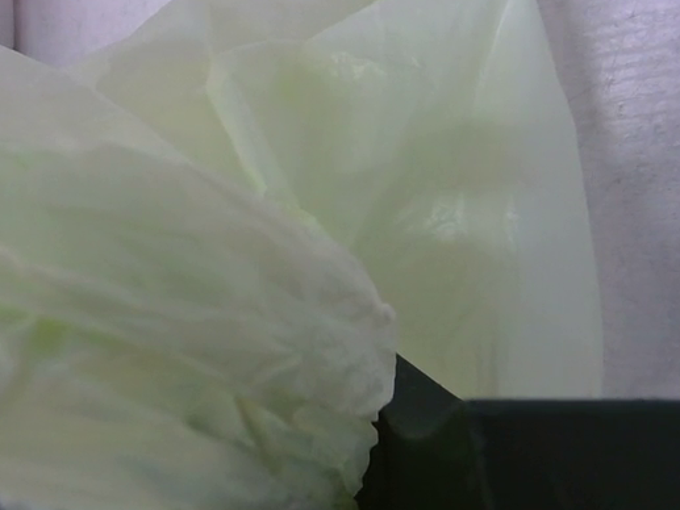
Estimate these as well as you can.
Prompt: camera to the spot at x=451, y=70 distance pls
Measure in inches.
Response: 6.6

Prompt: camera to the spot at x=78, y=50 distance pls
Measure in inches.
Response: 11.0

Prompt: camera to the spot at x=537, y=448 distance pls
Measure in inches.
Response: 1.2

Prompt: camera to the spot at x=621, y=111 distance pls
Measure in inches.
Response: 5.8

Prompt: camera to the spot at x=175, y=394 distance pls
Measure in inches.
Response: 2.6

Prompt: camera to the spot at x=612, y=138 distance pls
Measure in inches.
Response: 5.9

